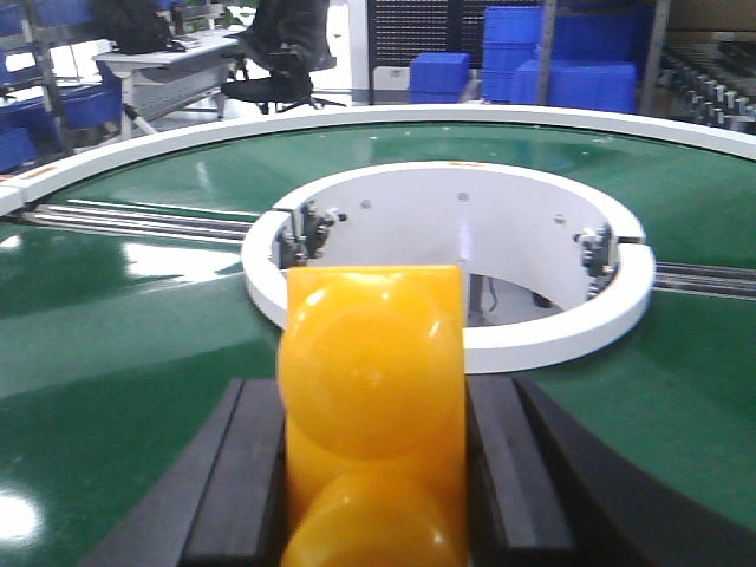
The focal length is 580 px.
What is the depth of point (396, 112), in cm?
165.4
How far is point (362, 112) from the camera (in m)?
1.643
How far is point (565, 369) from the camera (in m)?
0.640
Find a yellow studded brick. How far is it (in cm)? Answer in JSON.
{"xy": [372, 353], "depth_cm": 9.3}
